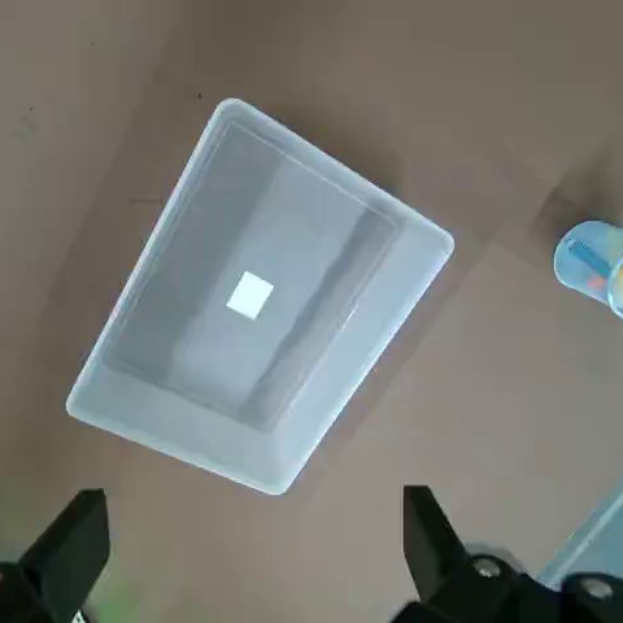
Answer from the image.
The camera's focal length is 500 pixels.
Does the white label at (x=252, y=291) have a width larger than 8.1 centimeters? No
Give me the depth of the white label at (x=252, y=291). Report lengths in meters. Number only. 0.554
